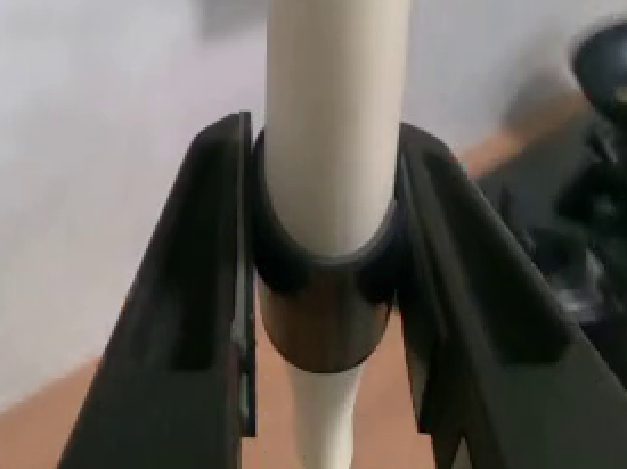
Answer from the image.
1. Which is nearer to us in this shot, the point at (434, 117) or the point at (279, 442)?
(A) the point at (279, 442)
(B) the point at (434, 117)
A
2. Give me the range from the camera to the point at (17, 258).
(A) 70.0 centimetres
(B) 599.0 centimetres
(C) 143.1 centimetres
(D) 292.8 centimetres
A
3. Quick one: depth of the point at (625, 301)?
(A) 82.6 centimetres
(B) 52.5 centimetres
A
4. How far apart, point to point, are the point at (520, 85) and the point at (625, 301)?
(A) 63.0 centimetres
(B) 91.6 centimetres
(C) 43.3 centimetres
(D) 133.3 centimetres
A
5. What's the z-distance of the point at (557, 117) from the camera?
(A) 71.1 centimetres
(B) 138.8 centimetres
B
